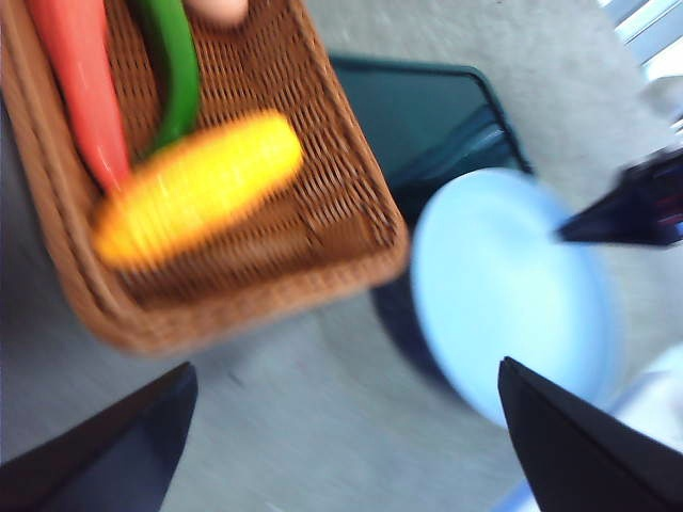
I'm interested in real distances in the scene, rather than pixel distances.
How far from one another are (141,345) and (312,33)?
0.830 ft

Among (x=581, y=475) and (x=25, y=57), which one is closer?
(x=581, y=475)

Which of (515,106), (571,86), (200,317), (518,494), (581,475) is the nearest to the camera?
(581,475)

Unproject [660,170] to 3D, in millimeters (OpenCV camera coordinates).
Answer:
(225, -63, 353)

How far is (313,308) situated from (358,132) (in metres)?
0.126

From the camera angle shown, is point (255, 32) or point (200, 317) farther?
point (255, 32)

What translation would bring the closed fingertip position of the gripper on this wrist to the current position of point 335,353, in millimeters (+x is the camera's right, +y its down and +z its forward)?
(-11, 36, 206)

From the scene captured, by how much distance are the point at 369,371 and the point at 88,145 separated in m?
0.222

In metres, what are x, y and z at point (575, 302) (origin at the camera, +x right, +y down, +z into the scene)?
(0.221, 0.045, 0.476)

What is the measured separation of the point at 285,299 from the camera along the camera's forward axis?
0.251 metres

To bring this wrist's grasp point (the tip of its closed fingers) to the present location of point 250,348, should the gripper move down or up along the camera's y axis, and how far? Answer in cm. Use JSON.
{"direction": "down", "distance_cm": 2.7}

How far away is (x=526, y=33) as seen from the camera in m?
0.690

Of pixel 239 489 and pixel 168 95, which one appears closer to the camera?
pixel 239 489

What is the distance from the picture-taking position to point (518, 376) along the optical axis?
0.355 ft

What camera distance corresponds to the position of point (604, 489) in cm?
7.9

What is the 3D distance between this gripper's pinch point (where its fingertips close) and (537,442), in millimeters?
45

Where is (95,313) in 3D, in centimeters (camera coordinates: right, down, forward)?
(-10.7, 2.4, 20.6)

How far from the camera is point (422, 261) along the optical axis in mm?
395

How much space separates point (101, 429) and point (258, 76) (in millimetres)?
329

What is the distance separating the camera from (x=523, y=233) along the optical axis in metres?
0.466

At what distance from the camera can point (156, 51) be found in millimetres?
319

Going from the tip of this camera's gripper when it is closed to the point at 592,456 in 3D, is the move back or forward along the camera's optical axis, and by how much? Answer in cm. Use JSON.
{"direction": "back", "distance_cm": 4.1}

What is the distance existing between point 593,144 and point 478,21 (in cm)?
22.5

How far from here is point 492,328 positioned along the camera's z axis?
1.355ft

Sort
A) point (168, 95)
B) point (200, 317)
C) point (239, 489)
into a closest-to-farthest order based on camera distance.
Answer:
point (200, 317) → point (239, 489) → point (168, 95)

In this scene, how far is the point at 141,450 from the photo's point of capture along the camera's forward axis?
0.314ft

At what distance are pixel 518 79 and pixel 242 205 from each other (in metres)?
0.479
